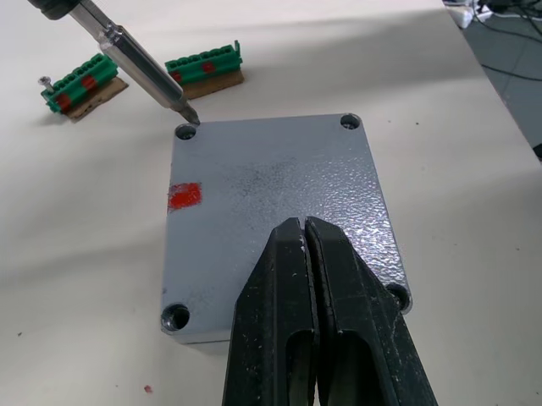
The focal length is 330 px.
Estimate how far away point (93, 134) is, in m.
0.188
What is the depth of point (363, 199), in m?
0.106
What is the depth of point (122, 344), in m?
0.128
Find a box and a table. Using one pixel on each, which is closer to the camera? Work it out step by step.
Box: at (199, 337), depth: about 8.8 cm
Table: at (77, 255), depth: about 14.6 cm
Comparison: 8.8 < 14.6
Closer: box
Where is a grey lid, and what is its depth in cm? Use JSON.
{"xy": [271, 181], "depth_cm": 10.9}
